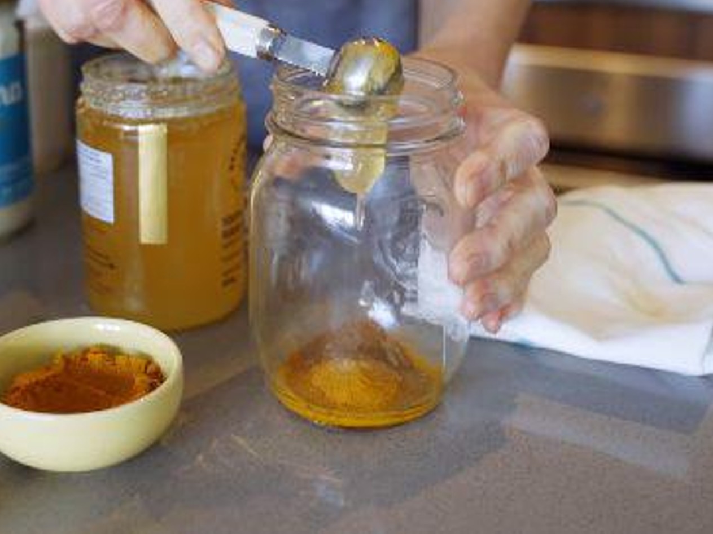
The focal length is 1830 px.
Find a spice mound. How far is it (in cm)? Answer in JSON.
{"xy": [358, 379], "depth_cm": 71.1}
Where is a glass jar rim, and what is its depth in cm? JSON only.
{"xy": [353, 131], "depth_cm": 68.4}
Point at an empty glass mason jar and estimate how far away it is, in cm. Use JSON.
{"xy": [358, 247], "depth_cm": 73.5}
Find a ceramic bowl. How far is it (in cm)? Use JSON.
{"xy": [72, 428], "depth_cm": 63.8}
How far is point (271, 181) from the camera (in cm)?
72.3
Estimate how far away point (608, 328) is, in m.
0.76
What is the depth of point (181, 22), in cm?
71.8
